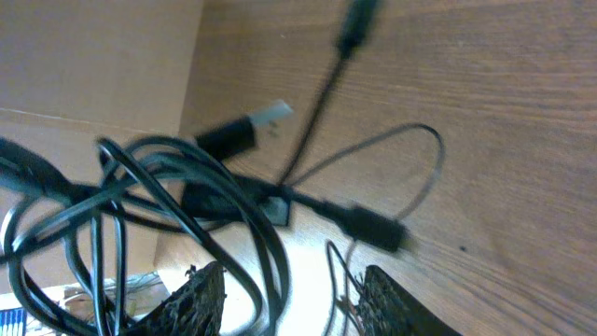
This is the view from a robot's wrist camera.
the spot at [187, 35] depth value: 78.4 cm.
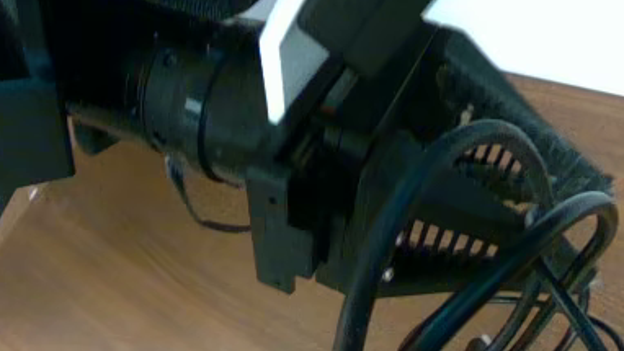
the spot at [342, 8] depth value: 12.9 cm.
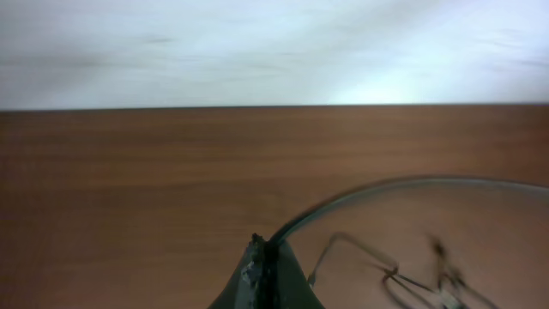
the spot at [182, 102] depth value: 53.3 cm.
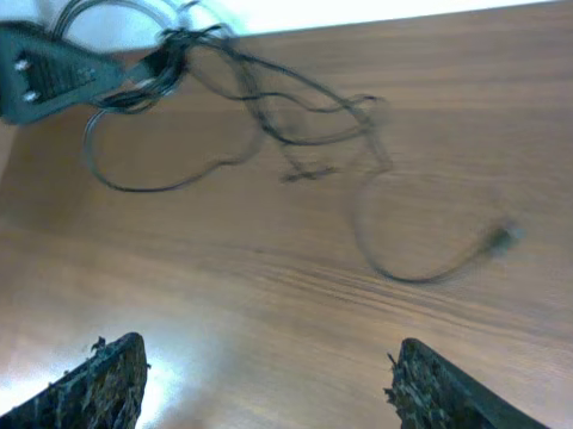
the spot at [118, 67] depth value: 27.5 cm.
